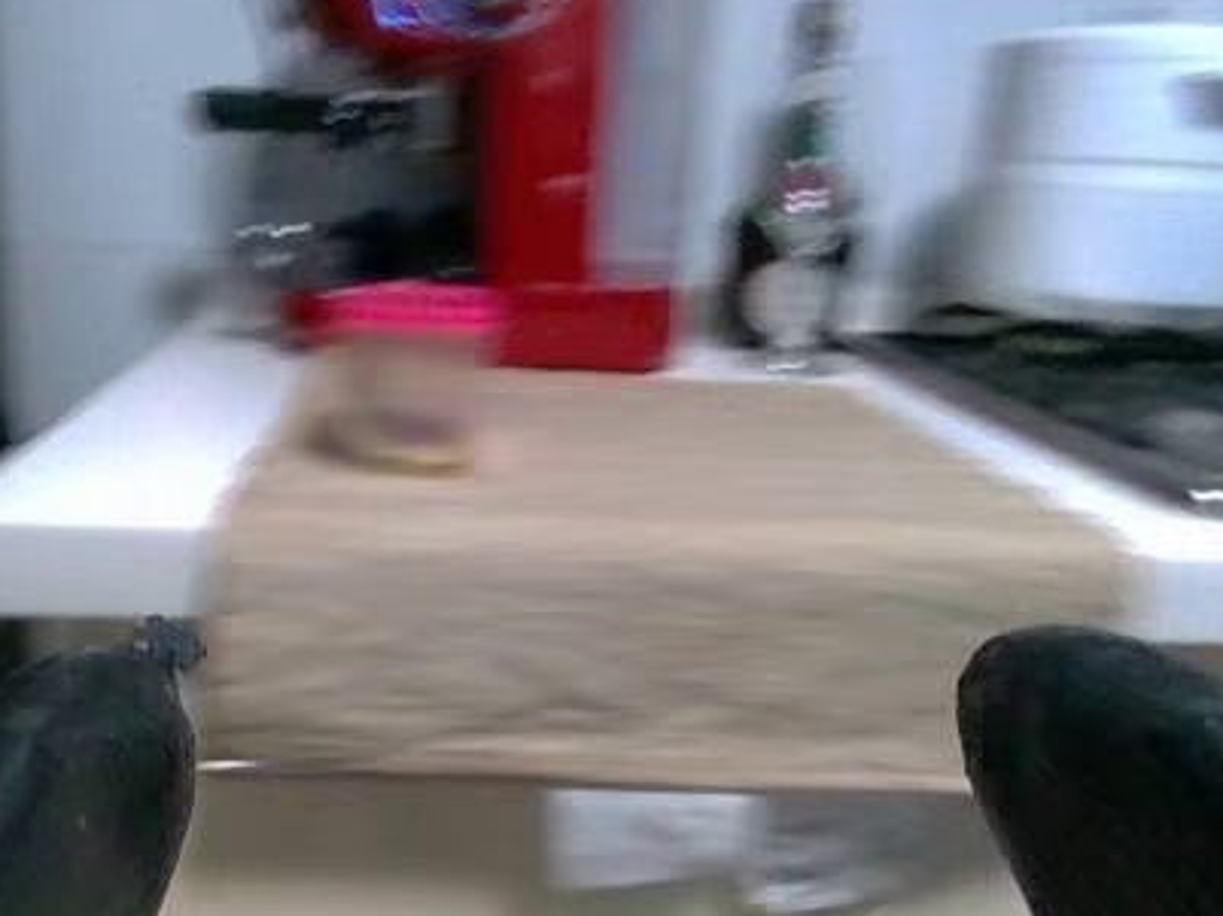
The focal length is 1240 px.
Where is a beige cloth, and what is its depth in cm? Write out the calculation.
Location: (658, 546)
Endpoints: (209, 563), (1130, 601)
Size in pixels = sqrt((1130 - 209)^2 + (601 - 563)^2) = 922 px
Real size: about 32.3 cm
Distance from the camera = focal length * real size / size in pixels = 1240 * 32.3 / 922 = 43.4 cm
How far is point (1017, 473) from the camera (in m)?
0.547
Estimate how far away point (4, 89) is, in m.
0.851
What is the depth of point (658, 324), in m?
0.757
